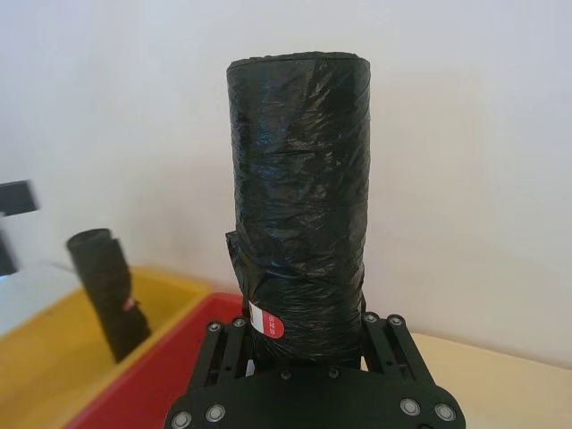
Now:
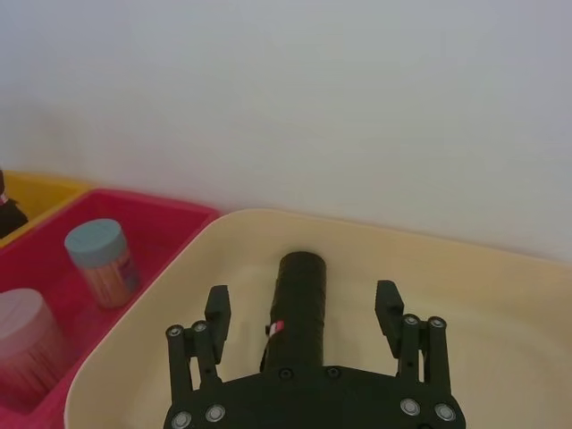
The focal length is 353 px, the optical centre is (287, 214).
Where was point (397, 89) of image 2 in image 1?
out of view
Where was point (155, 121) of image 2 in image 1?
hidden
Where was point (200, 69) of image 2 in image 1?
hidden
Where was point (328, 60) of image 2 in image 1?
[537, 166]
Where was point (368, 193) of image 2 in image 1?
out of view
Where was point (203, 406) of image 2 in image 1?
on the gripper
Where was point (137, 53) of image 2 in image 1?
hidden
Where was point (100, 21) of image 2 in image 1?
hidden
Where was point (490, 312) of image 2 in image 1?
out of view
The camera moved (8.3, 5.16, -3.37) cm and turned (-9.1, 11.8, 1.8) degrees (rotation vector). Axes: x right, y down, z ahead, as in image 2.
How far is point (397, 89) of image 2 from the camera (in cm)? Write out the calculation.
Same point in image 1: out of view, so can't triangulate
Estimated depth ≈ 28.4 cm
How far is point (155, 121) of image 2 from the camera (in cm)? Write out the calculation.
Same point in image 1: hidden, so can't triangulate
Estimated depth ≈ 39.8 cm
